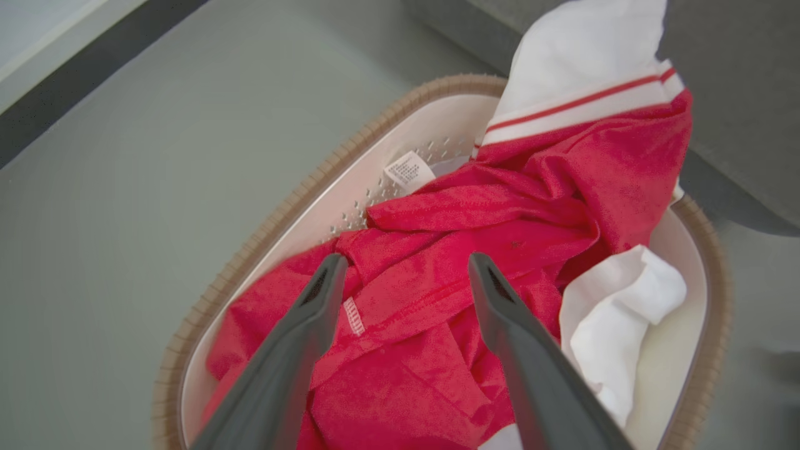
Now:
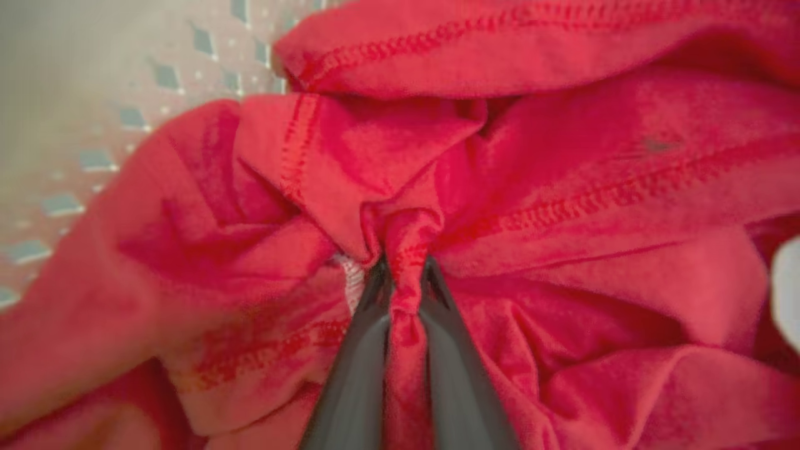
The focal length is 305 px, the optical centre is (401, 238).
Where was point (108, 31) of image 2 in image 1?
[322, 219]
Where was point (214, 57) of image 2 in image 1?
[347, 218]
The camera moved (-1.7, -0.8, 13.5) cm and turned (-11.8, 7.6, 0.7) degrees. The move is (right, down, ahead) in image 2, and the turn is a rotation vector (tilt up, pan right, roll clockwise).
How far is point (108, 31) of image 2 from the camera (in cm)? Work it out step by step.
Match in image 1: (322, 219)
Lens distortion: too large to triangulate
Depth by eye ≈ 6.5 cm
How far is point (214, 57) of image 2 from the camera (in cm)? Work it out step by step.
Match in image 1: (347, 218)
Lens distortion: small
Without the rotation = (347, 218) rotated by (11.8, -7.6, -0.7) degrees = (300, 152)
Shift in y = 152 - 57 = 95 px
Pixels from centre = 152 - 238 = -86 px
Depth = (focal length × move down - pixels from centre × move ahead) / shift = (305 × (-0.8) - (-86) × 13.5) / 95 = (-244 - (-1161)) / 95 = 917 / 95 = 9.7 cm
